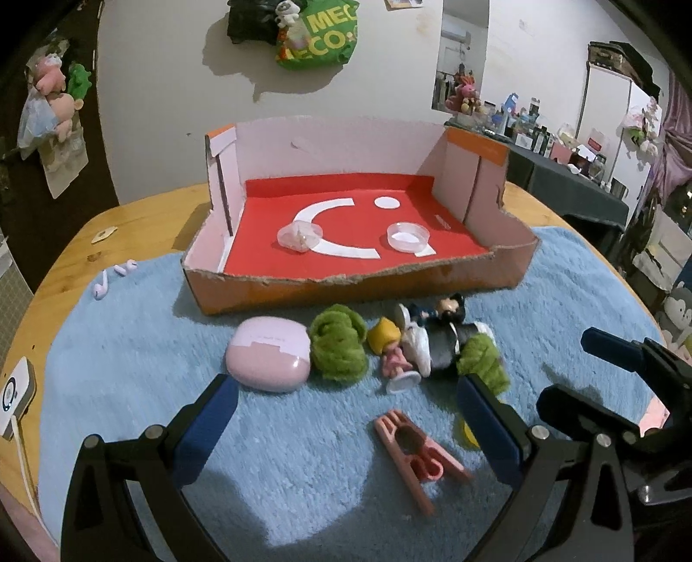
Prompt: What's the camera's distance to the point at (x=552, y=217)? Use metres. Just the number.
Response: 0.392

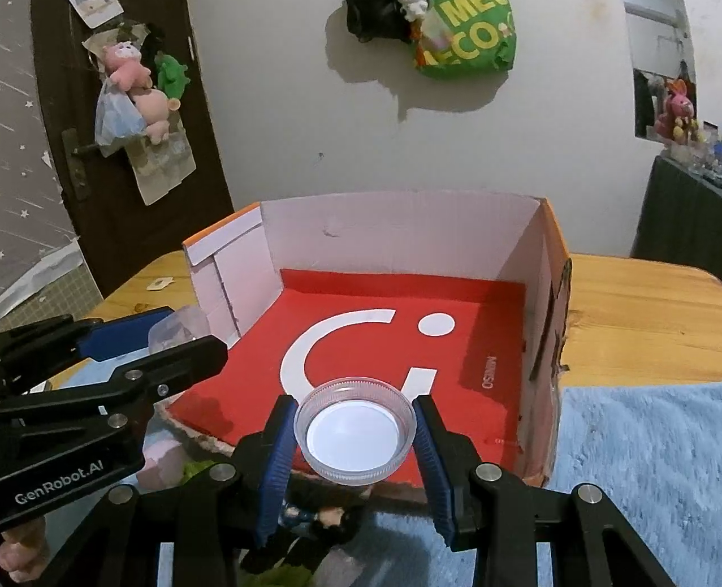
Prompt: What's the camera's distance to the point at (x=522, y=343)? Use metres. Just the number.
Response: 0.261

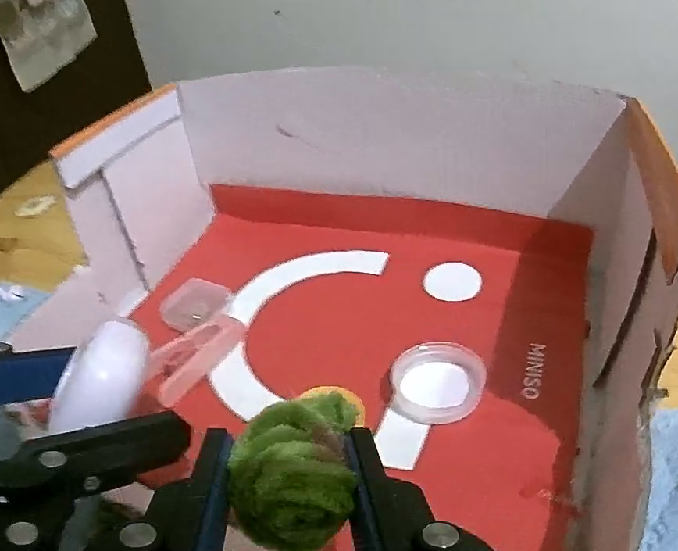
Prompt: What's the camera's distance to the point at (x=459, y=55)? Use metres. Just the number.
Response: 1.134

